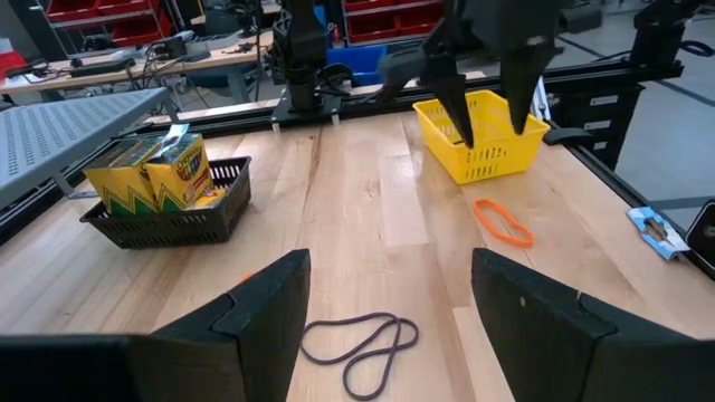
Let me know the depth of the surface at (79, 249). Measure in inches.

Approximately 16.5in.

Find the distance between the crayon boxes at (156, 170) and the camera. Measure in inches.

Depth: 13.6in.

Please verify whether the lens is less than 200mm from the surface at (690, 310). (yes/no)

no

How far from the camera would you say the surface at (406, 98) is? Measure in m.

0.644m.

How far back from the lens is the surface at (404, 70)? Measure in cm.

About 28.2cm.

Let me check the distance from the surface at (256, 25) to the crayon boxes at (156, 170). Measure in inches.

Close to 85.6in.

